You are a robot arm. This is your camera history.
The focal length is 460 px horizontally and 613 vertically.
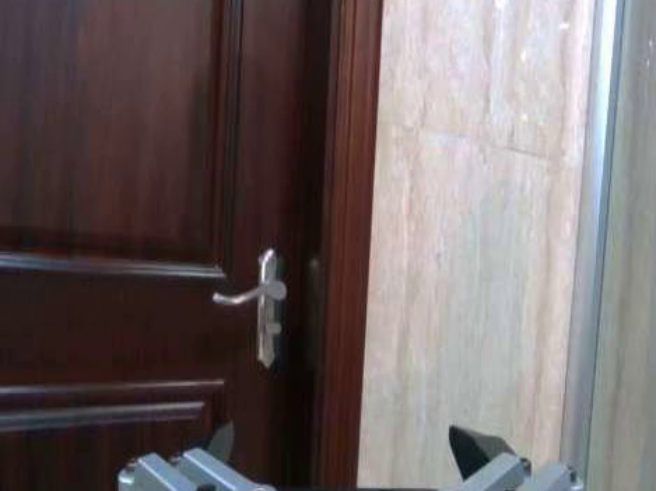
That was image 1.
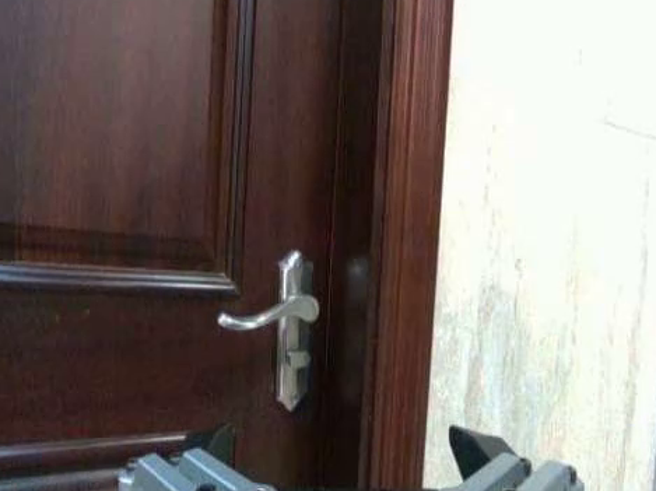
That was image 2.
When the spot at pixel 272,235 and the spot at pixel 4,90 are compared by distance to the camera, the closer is the spot at pixel 4,90.
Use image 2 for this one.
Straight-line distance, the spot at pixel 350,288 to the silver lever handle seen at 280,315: 9 cm.
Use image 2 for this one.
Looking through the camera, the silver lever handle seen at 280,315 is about 51 cm away.
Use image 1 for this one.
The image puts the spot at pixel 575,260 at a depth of 93 cm.
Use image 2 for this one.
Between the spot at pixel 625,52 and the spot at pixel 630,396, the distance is 39 cm.
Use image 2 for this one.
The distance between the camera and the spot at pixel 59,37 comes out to 46 cm.
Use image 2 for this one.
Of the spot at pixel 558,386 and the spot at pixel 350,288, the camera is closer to the spot at pixel 350,288.
